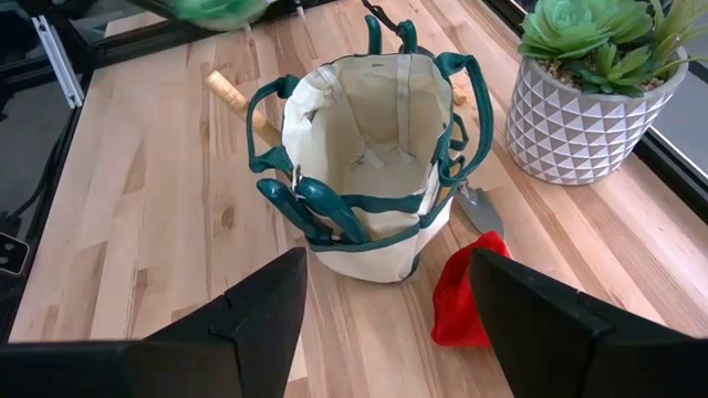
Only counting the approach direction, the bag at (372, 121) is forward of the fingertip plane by 323 mm.
